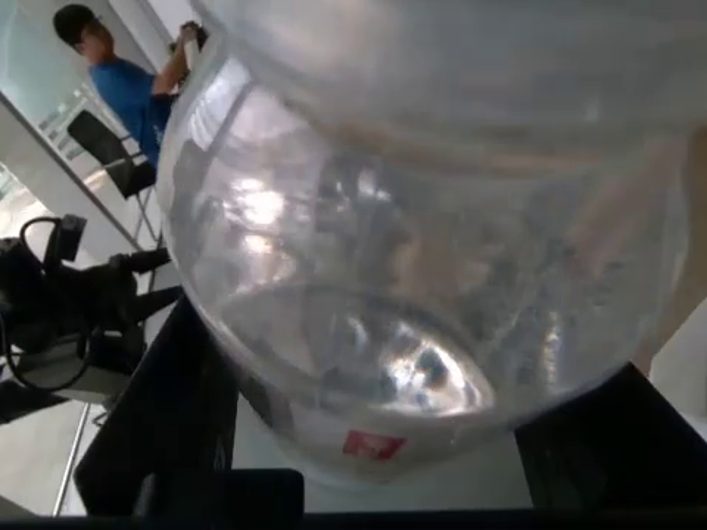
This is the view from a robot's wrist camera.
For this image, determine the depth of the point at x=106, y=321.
Approx. 55.7 centimeters.
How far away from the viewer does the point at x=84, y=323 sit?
Approx. 53.9 centimeters.
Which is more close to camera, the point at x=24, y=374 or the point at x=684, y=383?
The point at x=684, y=383.
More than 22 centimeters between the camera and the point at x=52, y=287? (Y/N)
Y.
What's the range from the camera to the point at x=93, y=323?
Approx. 54.9 centimeters.
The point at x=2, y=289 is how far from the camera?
Approx. 49.4 centimeters.
